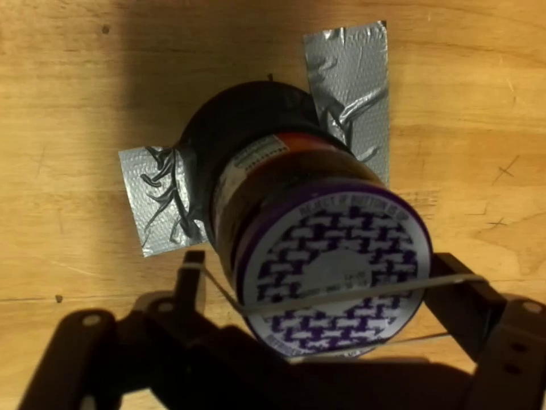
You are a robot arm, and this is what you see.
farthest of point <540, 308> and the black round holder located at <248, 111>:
The black round holder located at <248, 111>.
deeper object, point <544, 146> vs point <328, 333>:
Point <544, 146>.
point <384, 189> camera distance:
5.0 inches.
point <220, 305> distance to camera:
11.2 inches.
